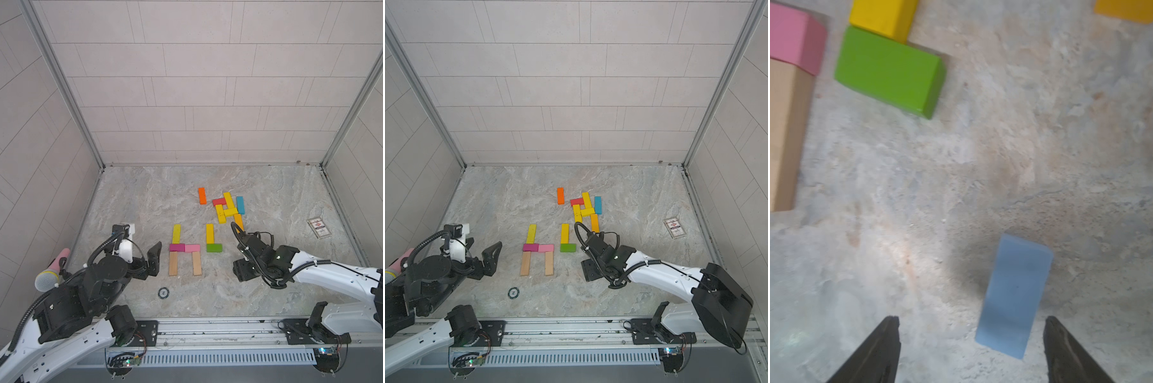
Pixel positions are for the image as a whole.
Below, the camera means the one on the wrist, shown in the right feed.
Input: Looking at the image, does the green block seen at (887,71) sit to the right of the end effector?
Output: no
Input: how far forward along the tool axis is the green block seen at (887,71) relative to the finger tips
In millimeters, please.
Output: Around 81 mm to go.
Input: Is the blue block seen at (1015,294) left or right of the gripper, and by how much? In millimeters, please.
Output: Something like 24 mm to the right.
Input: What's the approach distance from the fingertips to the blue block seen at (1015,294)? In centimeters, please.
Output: About 2.0 cm along the axis.
